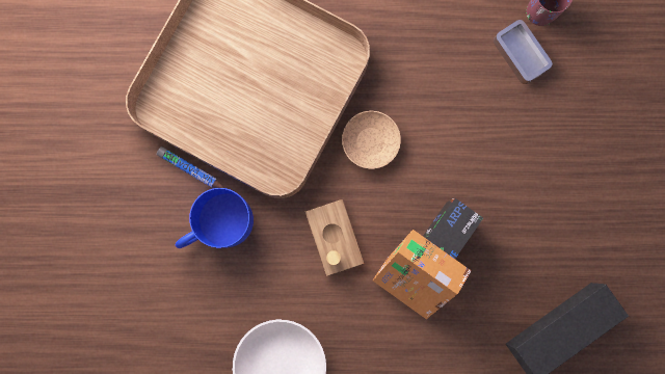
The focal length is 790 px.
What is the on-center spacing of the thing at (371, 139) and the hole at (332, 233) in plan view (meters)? 0.148 m.
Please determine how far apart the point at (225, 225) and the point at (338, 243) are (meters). 0.166 m.
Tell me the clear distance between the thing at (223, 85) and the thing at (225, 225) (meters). 0.019 m.
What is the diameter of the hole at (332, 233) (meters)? 0.029 m.
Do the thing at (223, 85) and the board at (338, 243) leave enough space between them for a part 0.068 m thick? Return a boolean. False
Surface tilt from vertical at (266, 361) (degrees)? 90 deg.
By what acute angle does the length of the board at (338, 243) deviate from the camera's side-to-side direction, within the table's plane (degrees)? 72 deg.
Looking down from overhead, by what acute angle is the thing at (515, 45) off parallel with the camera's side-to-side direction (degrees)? 57 deg.
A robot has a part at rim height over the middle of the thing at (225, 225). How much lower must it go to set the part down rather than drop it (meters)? 0.069 m.
